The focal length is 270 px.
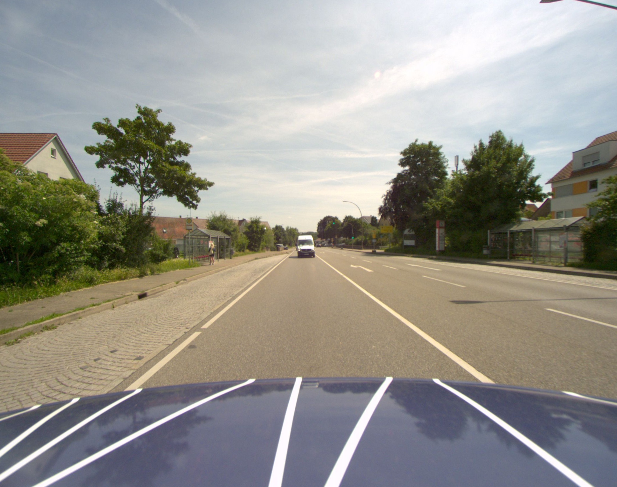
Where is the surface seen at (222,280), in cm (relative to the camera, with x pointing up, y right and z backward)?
(-179, -413, -1254)

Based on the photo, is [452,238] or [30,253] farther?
[452,238]

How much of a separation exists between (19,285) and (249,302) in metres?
6.15

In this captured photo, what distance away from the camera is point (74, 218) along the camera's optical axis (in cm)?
783

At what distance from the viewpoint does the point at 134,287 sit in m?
9.76

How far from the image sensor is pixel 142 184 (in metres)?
13.0

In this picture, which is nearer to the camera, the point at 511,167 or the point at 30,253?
the point at 30,253

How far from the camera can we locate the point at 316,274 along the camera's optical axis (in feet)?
48.2

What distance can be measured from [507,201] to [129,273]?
25.7 meters

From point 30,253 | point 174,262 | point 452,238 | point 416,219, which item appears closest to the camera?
point 30,253

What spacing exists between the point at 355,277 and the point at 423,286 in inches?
134

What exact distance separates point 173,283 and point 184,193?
5185 mm

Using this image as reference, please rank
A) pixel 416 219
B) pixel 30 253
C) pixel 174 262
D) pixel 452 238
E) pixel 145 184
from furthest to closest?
pixel 416 219
pixel 452 238
pixel 174 262
pixel 145 184
pixel 30 253

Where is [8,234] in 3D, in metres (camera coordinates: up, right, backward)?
(0.23, -7.65, -6.54)

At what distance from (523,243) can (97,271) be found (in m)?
26.2

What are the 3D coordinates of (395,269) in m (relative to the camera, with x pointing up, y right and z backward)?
(-1.57, 5.25, -16.41)

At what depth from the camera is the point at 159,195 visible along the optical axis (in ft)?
42.8

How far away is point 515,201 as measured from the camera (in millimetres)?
21366

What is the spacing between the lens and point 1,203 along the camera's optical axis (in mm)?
6585

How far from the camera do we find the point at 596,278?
1159cm

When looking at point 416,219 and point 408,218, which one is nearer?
point 416,219

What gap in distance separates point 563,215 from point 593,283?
28413 mm

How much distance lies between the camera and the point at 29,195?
6.96 meters
